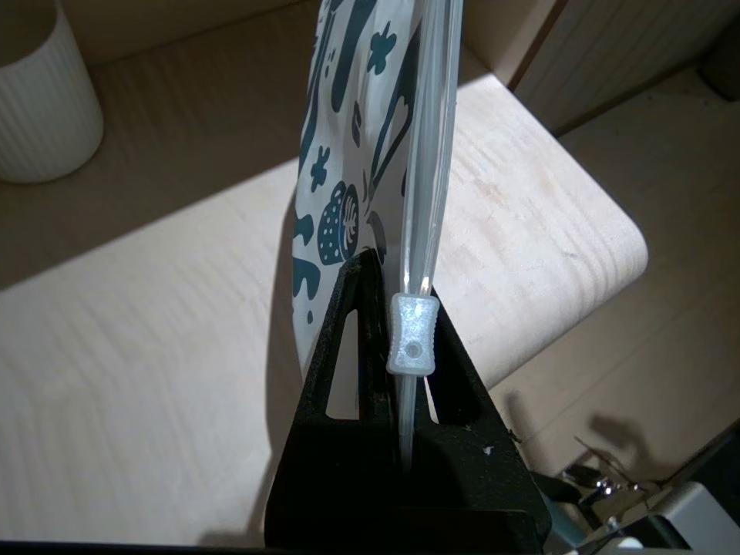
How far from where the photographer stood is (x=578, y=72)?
3.872ft

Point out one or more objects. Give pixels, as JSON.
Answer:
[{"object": "small zip slider", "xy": [413, 335]}]

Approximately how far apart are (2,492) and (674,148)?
174.1 centimetres

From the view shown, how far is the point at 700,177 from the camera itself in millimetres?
1495

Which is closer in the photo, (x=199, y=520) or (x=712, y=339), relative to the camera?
(x=199, y=520)

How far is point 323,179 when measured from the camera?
195 mm

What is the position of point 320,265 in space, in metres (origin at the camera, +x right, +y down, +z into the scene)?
(-0.020, -0.005, 0.195)

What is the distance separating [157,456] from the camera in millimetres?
264

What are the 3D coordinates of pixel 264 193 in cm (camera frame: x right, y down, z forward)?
(-7.4, -5.8, 34.4)

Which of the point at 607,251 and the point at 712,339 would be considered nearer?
the point at 607,251

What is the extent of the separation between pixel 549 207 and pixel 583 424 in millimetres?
906

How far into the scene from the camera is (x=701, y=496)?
45.9 cm

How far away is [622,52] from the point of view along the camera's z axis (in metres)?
1.24

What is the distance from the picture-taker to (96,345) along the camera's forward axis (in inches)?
10.99

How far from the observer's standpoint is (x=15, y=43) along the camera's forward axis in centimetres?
28.0

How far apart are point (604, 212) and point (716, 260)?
1244mm

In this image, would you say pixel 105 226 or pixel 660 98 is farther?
pixel 660 98
